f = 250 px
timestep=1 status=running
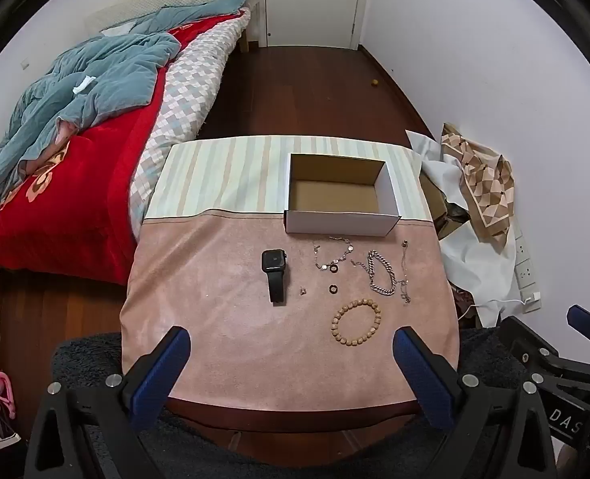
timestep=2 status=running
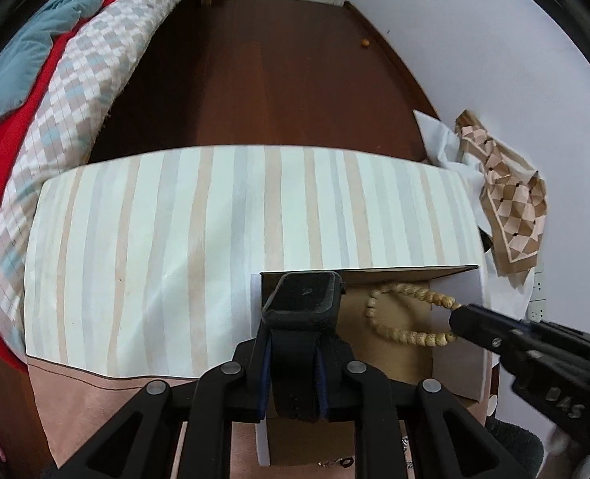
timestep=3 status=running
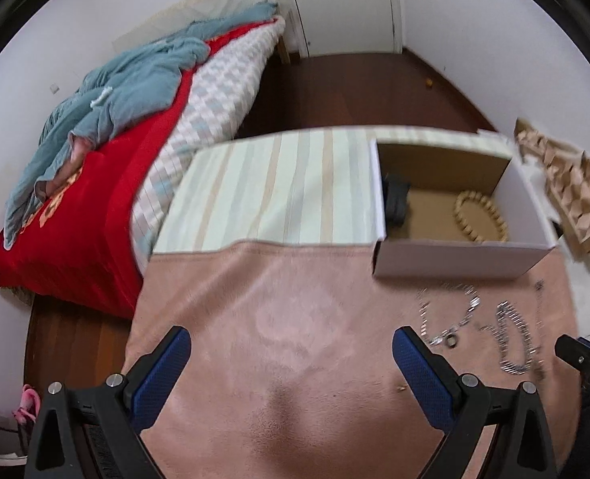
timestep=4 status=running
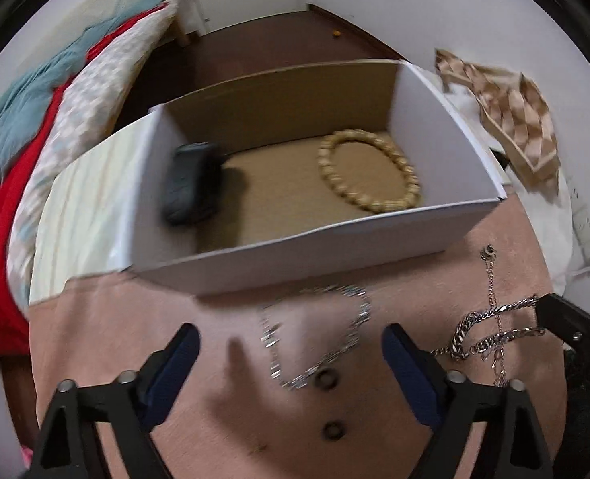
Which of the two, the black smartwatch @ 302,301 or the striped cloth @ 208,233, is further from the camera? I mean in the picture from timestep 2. the striped cloth
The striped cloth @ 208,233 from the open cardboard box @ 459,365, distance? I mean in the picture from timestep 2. 25.4 centimetres
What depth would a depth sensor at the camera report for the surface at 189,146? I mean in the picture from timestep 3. 39.6 centimetres
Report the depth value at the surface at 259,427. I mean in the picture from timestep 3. 17.1 centimetres
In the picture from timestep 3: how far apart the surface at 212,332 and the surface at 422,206 26.8 centimetres
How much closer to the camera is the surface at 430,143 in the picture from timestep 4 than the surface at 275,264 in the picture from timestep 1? 20.9 centimetres
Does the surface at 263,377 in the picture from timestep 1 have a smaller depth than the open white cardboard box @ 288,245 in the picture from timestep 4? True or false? false
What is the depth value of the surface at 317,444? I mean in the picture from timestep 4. 11.0 centimetres
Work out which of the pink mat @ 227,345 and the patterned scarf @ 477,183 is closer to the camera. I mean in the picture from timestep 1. the pink mat
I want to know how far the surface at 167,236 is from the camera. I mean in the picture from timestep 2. 19.3 centimetres
